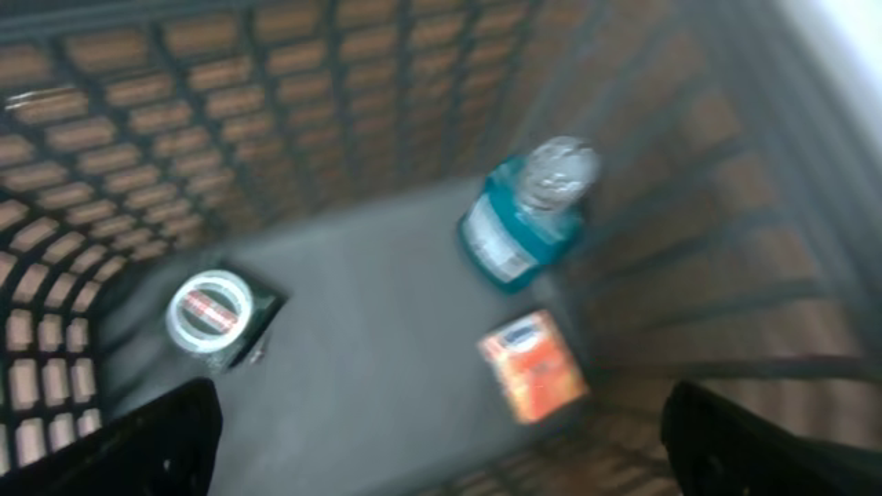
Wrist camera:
The side of the gripper that the blue bottle is on is the right.
The gripper's remaining advance to be level with the blue bottle is 18.0 centimeters.
